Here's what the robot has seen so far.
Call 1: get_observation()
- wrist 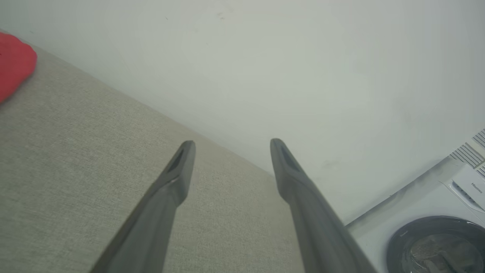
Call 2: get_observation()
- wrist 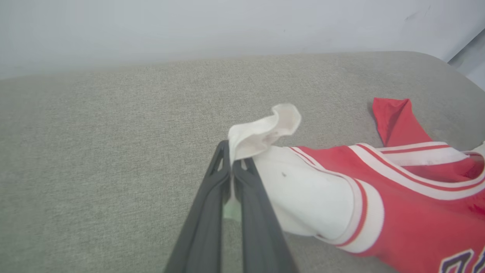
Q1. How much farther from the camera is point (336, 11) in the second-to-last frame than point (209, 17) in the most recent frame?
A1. 5.3 inches

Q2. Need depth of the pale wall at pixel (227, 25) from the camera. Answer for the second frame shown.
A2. 16.8 inches

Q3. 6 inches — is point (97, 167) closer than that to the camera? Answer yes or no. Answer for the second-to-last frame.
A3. No

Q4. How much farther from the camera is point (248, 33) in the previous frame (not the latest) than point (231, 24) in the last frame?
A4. 4.0 inches

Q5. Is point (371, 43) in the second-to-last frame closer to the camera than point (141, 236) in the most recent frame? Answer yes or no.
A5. No

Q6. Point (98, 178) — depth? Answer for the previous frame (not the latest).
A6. 8.7 inches

